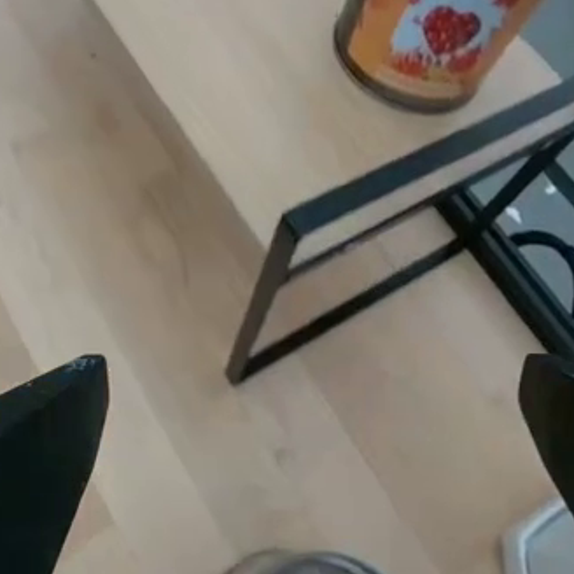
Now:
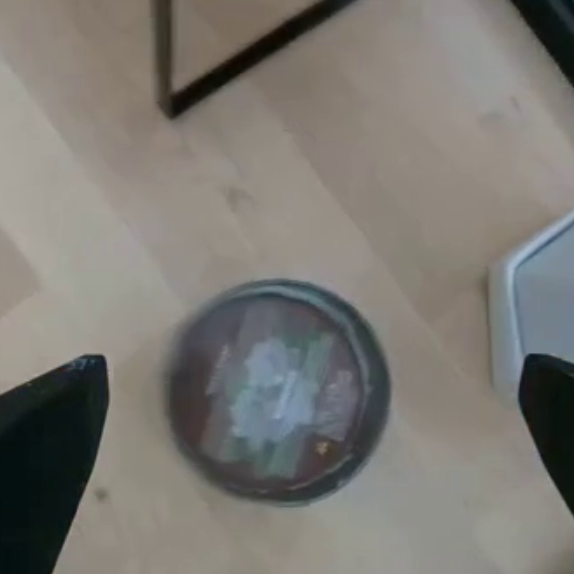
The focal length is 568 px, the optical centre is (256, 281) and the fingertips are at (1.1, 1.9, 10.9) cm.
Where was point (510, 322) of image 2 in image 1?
out of view
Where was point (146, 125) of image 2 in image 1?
[214, 390]
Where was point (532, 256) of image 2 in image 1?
[540, 531]
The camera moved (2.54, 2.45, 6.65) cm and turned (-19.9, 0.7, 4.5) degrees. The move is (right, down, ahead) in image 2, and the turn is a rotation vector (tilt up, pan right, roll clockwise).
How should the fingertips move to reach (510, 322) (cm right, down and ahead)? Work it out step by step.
Match in image 1: out of view, so can't triangulate
Depth ≈ 27.6 cm
Right of the camera = (x − centre x) × depth / focal length = (510 − 256) × 27.6 / 568 = 12.3 cm
Down from the camera = (y − centre y) × depth / focal length = (322 − 281) × 27.6 / 568 = 2.0 cm
From the fingertips = (right, down, depth) − fingertips = (12.3, 2.0, 27.6) − (1.1, 1.9, 10.9) = (11.2, 0.1, 16.7) cm
Between the fingers? no
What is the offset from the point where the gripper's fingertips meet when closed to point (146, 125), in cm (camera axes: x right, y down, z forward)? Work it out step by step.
Match in image 1: (214, 390)
Lens distortion: small
With the camera's turn undone = (214, 390) rotated by (19.9, -0.7, -4.5) degrees = (208, 194)
Parallax in y = 194 − 125 = 69 px
Pixels from centre = 194 − 281 = -87 px
Depth = (focal length × move down − pixels from centre × move ahead) / parallax = (568 × 2.45 − (-87) × 6.65) / 69 = (1391.6 − (-578.55)) / 69 = 1970.15 / 69 = 28.6 cm
Right of the camera = (x − centre x) × depth / focal length = (146 − 256) × 28.6 / 568 = -5.5 cm
Down from the camera = (y − centre y) × depth / focal length = (125 − 281) × 28.6 / 568 = -7.9 cm
From the fingertips = (right, down, depth) − fingertips = (-5.5, -7.9, 28.6) − (1.1, 1.9, 10.9) = (-6.6, -9.8, 17.7) cm
Between the fingers? no
